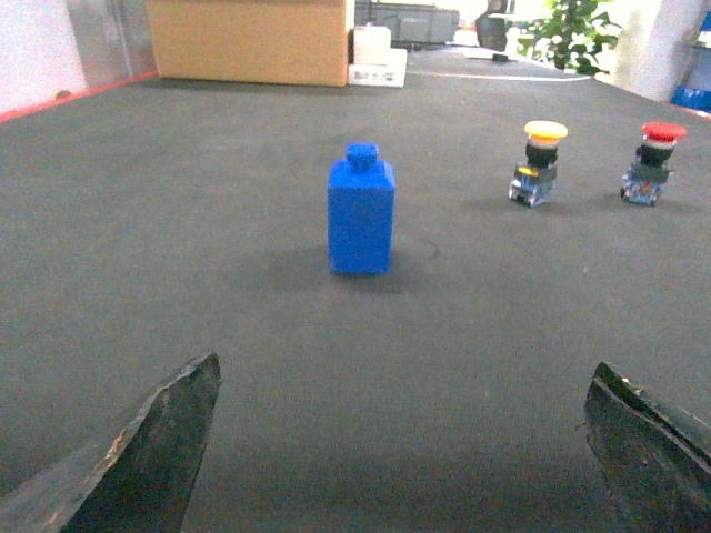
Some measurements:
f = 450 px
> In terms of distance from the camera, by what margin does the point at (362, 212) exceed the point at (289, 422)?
Approximately 84 mm.
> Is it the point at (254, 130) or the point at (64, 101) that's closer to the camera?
The point at (254, 130).
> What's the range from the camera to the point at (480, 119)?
Approximately 851 mm.
